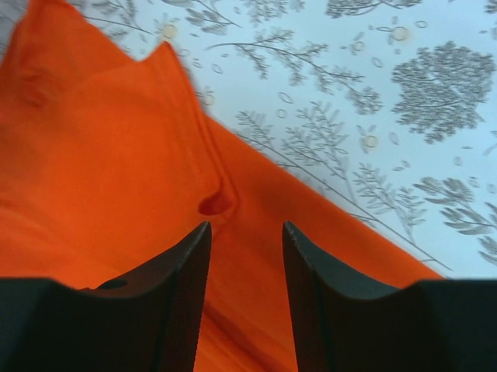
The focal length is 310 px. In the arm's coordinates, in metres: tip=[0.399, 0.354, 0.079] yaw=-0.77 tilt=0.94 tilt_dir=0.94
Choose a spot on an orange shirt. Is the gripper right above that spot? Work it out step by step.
Orange shirt: at (116, 163)
Where the gripper would land: (262, 222)
Offset right in the image ≈ -0.111 m
Offset up in the image ≈ 0.043 m
Image right, in the arm's axes = (cos(yaw), sin(yaw)) = (cos(-0.77), sin(-0.77)) = (0.718, -0.696)
Image up, in the arm's axes = (-sin(yaw), cos(yaw)) = (0.696, 0.718)
Move = offset right × image right + offset up × image up = -0.111 × (0.718, -0.696) + 0.043 × (0.696, 0.718) = (-0.050, 0.108) m
Goal = tip + move = (0.399, 0.354) + (-0.050, 0.108) = (0.349, 0.462) m
Length of the move = √((-0.050)² + 0.108²) = 0.119 m
Lined up (within 0.02 m)? 0.119 ≥ 0.02, so no
